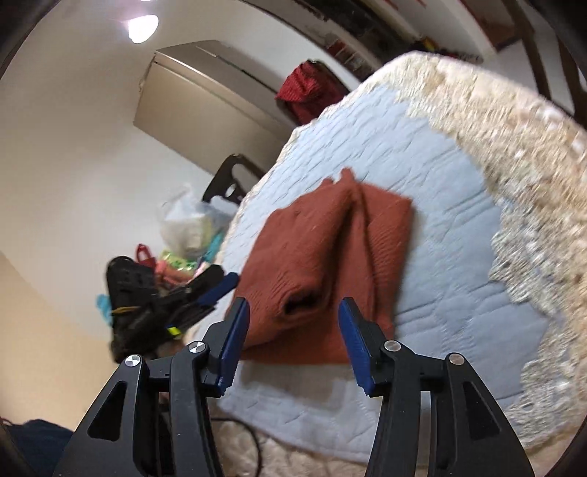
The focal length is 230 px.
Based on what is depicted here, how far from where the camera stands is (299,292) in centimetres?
14.6

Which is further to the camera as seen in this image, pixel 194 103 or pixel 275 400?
pixel 194 103

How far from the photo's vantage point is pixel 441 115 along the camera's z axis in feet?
0.542

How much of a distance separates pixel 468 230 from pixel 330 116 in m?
0.501

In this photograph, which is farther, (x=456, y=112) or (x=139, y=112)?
(x=139, y=112)

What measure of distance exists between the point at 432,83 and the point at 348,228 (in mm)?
244

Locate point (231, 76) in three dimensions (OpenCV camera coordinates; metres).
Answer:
(-0.374, -1.047, 1.074)

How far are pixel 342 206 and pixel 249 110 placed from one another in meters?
1.183

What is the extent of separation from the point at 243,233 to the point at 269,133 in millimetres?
864

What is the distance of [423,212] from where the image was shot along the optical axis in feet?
0.478

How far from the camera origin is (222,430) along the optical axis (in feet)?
0.599

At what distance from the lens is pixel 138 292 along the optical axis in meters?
0.224

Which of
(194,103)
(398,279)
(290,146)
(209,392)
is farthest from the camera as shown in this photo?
(194,103)

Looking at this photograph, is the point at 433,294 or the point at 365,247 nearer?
the point at 433,294

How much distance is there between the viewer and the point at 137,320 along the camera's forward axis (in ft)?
0.545

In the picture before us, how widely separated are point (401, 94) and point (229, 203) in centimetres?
104.4

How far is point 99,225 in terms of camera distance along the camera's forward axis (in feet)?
2.920

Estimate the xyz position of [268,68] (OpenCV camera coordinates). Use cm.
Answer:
(-20.0, -155.3, 151.6)

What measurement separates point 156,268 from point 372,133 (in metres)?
1.021

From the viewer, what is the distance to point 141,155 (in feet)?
3.862

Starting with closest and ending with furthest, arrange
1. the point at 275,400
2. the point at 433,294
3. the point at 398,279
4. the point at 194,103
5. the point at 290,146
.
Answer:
the point at 433,294
the point at 398,279
the point at 275,400
the point at 290,146
the point at 194,103

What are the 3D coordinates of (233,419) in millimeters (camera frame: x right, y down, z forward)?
(-61, 185, 182)

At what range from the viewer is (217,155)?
1.352 m
